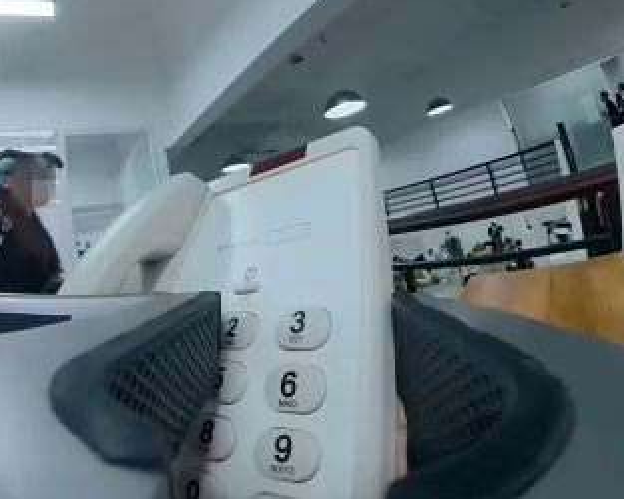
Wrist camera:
(1) Report the depth value at the spot at <493, 290>.
(A) 1.72 meters (B) 3.49 meters (C) 0.42 meters (D) 0.85 meters
Solution: (D) 0.85 meters
(2) Less than 1.6 meters between the lens and the spot at <144, 40>?
(A) No (B) Yes
Solution: (A) No
(3) So how far is the spot at <571, 160> from the spot at <144, 40>?
(A) 6.90 meters (B) 4.81 meters
Solution: (A) 6.90 meters
(4) quick q: the spot at <186, 22> under 1.2 meters from the cam?
(A) Yes (B) No
Solution: (B) No
